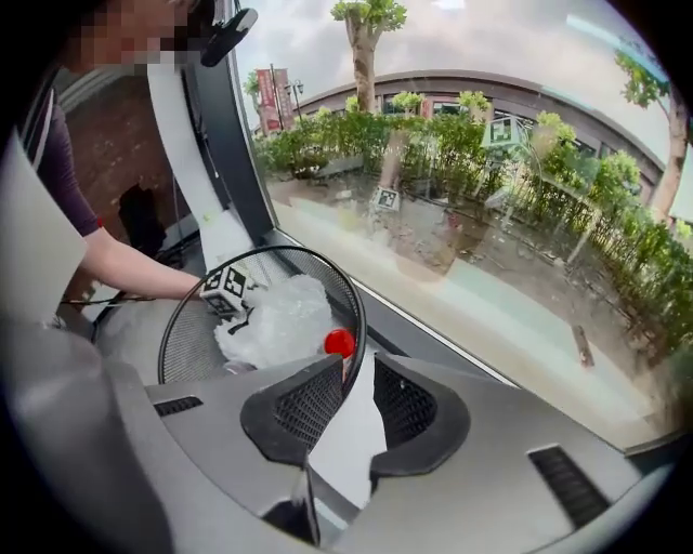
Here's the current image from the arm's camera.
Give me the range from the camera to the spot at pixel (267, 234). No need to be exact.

About 63 centimetres

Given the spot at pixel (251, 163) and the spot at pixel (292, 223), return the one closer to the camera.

The spot at pixel (251, 163)

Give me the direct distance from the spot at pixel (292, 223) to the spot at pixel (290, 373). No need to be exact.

About 67 centimetres

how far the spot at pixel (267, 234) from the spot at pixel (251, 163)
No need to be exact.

About 28 centimetres

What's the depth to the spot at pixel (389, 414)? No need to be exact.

About 8 centimetres

